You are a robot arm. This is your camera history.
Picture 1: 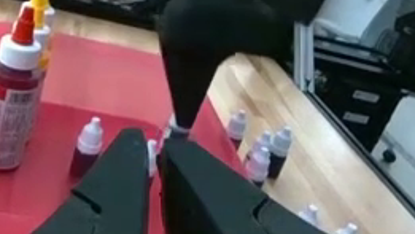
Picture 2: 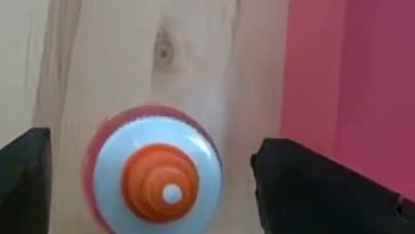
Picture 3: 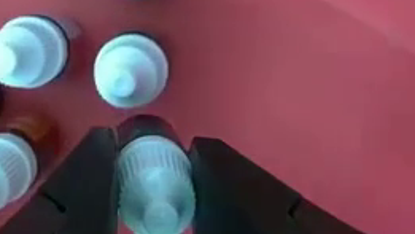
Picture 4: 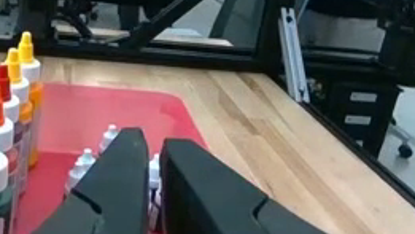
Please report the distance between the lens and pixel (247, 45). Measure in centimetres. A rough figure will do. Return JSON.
{"value_cm": 81}
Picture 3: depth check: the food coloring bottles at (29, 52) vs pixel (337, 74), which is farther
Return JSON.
{"value": "pixel (337, 74)"}
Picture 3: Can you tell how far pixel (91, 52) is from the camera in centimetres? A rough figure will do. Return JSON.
{"value_cm": 15}
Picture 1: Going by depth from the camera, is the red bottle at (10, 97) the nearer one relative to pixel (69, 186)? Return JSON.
{"value": true}
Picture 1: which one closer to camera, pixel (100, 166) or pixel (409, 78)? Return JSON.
{"value": "pixel (100, 166)"}
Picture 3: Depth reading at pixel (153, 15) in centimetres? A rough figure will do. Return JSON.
{"value_cm": 15}
